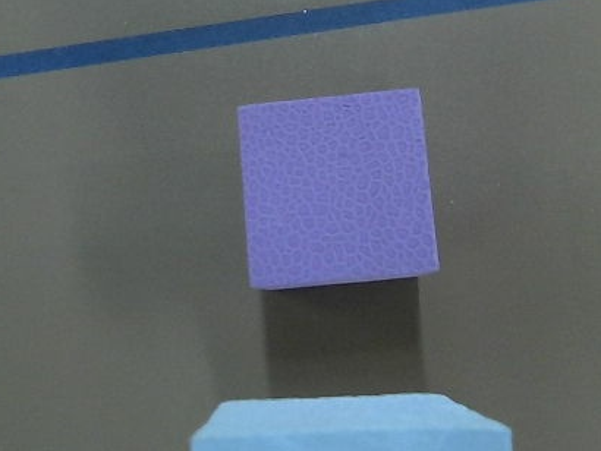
the purple block at (x=336, y=166) z-depth: 221 mm.
gripper opening for the purple block at (x=336, y=166): 60 mm.
